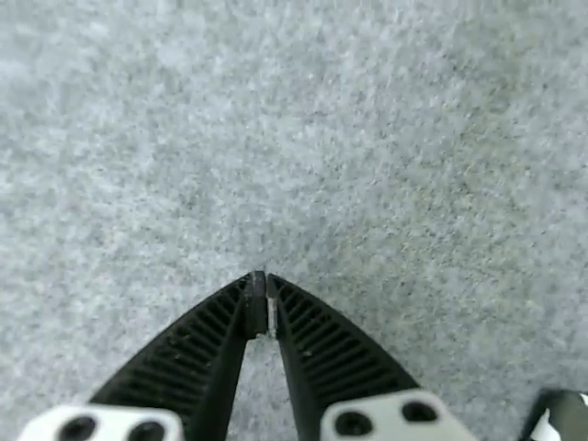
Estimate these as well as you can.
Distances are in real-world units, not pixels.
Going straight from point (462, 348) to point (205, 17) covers thirteen centimetres.
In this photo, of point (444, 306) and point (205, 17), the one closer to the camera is point (205, 17).
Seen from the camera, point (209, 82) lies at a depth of twelve centimetres.
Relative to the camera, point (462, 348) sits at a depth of fourteen centimetres.
